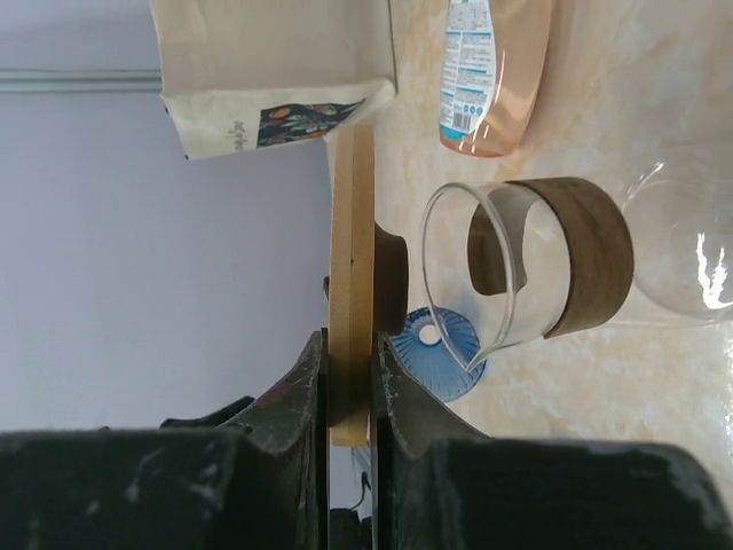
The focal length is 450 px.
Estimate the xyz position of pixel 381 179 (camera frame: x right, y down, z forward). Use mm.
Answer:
(21, -136, 616)

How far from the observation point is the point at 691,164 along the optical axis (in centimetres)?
21.8

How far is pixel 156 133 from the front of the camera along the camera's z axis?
0.814 meters

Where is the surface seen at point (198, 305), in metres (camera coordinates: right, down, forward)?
(-0.325, 0.052, 0.868)

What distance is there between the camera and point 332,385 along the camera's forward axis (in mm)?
96

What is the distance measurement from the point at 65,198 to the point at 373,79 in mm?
604

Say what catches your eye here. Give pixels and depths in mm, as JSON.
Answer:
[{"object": "brown collar", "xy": [573, 252], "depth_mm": 162}]

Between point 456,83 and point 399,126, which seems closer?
point 456,83

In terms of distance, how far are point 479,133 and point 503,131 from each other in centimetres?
1.6

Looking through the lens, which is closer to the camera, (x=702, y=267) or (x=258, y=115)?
(x=702, y=267)

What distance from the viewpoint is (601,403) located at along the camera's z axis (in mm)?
294

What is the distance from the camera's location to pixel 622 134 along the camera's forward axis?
0.252 meters

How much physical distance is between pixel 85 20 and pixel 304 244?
49.5cm

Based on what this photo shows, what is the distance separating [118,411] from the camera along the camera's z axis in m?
0.840

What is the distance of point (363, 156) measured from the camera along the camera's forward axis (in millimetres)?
128

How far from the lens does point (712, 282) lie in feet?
0.707

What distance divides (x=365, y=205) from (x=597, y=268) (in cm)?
9.7
